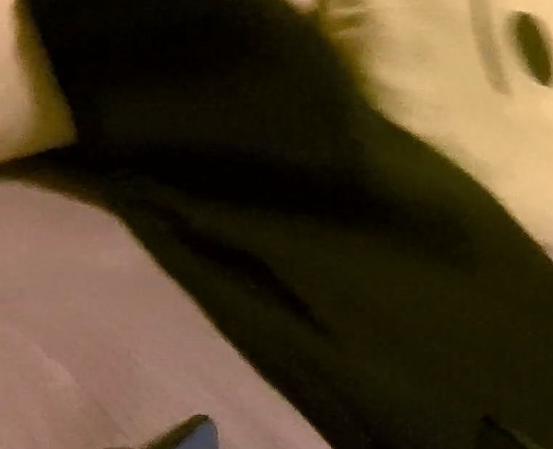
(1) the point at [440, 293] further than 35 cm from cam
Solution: No.
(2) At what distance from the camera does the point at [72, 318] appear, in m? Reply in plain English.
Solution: The depth of the point at [72, 318] is 0.16 m.
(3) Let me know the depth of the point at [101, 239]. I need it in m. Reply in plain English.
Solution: The camera sees the point at [101, 239] at a depth of 0.19 m.
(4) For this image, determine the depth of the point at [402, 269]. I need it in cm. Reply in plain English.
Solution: The point at [402, 269] lies at roughly 21 cm from the camera.
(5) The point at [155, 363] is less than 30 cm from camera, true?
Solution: Yes.
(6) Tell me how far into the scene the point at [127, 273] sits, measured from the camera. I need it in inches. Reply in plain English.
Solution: The estimated depth of the point at [127, 273] from the camera is 7 in.
